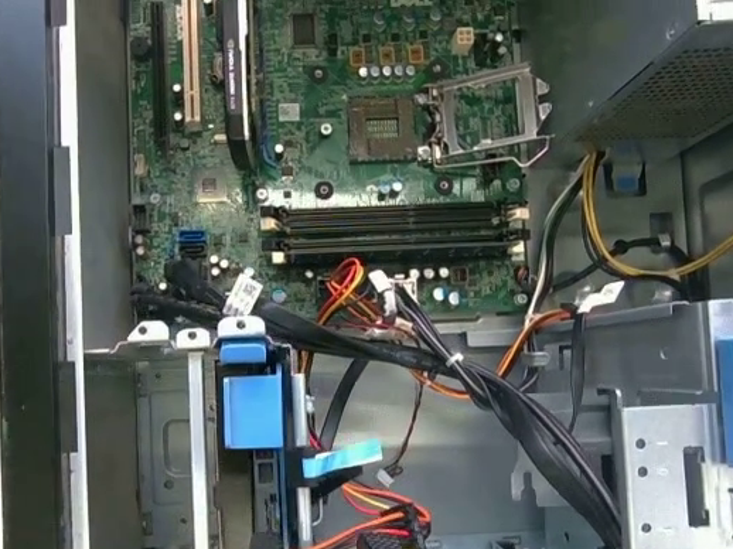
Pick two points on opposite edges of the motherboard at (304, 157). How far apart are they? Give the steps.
Real size ≈ 24.3 cm
Opposite edges: (132, 157), (535, 157)
Apparent size = 535 - 132 = 403 px
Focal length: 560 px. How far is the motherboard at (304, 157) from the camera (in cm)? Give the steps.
Distance from the camera = focal length · real size / apparent size = 560 · 24.3 / 403 = 33.8 cm
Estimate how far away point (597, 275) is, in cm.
35.1
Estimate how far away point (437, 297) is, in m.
0.338
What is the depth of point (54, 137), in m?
0.195
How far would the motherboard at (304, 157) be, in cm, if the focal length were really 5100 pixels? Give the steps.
Distance from the camera = focal length · real size / apparent size = 5100 · 24.3 / 403 = 307.5 cm
